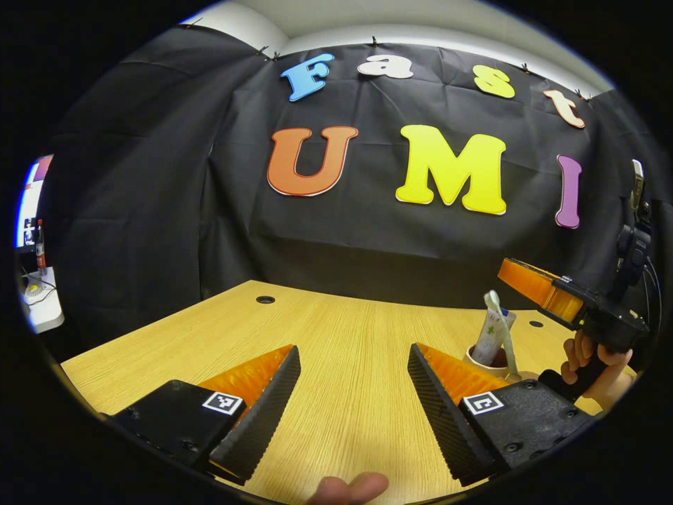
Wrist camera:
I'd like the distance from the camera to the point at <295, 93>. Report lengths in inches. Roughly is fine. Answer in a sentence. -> From the lens, the point at <295, 93> is about 26 inches away.
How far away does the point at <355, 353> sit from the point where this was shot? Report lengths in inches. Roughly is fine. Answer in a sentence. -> The range from the camera to the point at <355, 353> is 13 inches.
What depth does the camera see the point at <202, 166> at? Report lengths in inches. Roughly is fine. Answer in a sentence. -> The camera depth at the point at <202, 166> is 23 inches.
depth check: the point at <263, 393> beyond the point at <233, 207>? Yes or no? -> no
